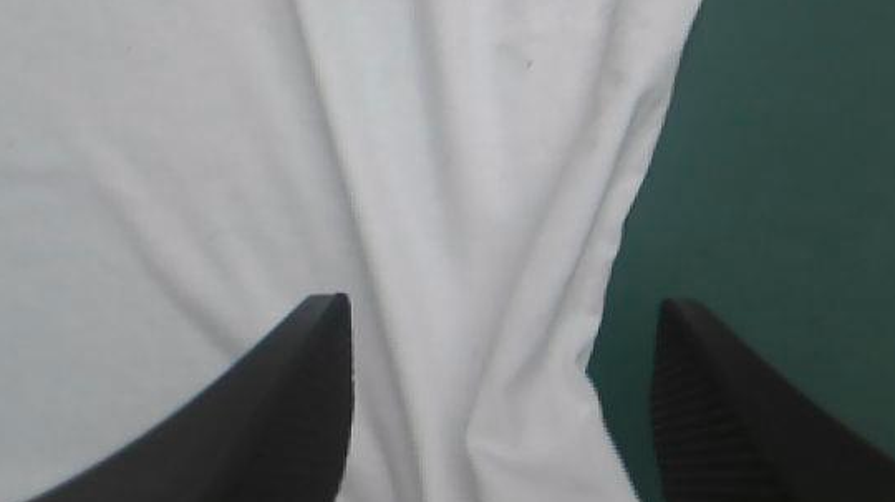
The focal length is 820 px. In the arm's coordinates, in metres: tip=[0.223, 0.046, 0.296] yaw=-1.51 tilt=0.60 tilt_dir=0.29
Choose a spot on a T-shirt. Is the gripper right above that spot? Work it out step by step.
T-shirt: pixel (297, 113)
Spot straight below the gripper: (574, 336)
Offset right in the picture ≈ -0.121 m
Offset up in the picture ≈ 0.092 m
Picture right, in the arm's axes = (cos(yaw), sin(yaw)) = (cos(-1.51), sin(-1.51)) = (0.061, -0.998)
Picture up, in the arm's axes = (-sin(yaw), cos(yaw)) = (0.998, 0.061)
Move = offset right * picture right + offset up * picture up = -0.121 * (0.061, -0.998) + 0.092 * (0.998, 0.061) = (0.084, 0.126) m
New position = tip + move = (0.223, 0.046) + (0.084, 0.126) = (0.307, 0.172) m
Length of the move = sqrt(0.084^2 + 0.126^2) = 0.151 m
Lined up (within 0.02 m)? 0.151 >= 0.02, so no
